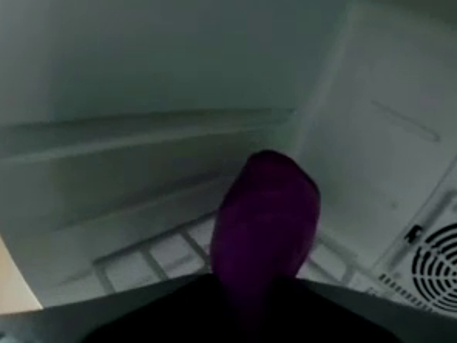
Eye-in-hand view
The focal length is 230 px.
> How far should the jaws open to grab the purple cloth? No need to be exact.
around 0.05 m
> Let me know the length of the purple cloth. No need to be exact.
around 0.07 m
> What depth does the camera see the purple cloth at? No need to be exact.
around 0.11 m
